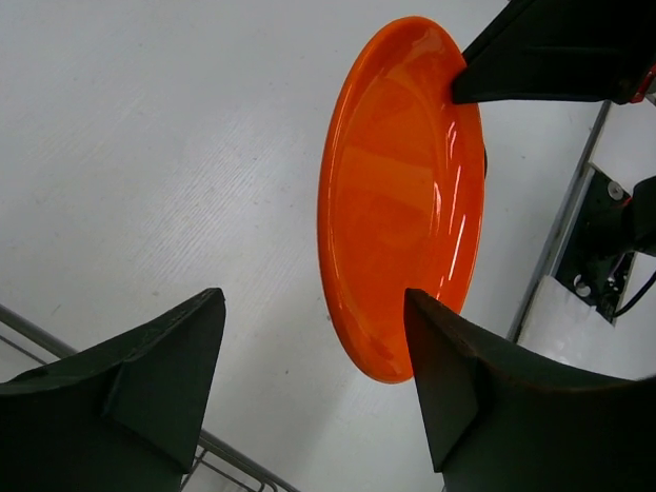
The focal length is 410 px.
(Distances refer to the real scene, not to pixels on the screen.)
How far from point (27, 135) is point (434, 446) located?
438 mm

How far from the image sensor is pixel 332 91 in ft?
1.622

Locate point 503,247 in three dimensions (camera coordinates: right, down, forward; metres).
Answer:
(0.228, 0.002, 0.534)

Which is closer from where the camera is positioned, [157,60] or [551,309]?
[157,60]

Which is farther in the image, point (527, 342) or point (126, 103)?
point (527, 342)

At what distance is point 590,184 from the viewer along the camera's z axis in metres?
0.601

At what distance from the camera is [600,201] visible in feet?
1.969

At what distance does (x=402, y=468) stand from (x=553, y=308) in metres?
0.283

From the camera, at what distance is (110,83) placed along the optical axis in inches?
16.19

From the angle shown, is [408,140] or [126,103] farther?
[126,103]

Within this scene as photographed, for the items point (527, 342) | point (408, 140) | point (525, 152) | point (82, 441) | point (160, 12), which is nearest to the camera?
point (82, 441)

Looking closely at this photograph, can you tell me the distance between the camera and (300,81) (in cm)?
48.3

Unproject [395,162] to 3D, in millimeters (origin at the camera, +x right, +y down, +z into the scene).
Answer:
(31, -38, 189)

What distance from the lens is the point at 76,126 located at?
393mm

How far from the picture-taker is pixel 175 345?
97mm

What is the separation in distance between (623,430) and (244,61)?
0.497 meters

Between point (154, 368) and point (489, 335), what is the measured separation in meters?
0.075

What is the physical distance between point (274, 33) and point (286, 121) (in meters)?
0.112

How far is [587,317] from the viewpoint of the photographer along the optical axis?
0.548 metres

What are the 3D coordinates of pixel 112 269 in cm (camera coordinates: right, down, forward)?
(-19.9, 2.1, 37.8)

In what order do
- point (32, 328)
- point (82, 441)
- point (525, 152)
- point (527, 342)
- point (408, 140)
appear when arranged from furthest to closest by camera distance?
point (525, 152)
point (527, 342)
point (32, 328)
point (408, 140)
point (82, 441)

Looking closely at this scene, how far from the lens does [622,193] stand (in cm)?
61.8

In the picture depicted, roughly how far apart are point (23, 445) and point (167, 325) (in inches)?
2.08
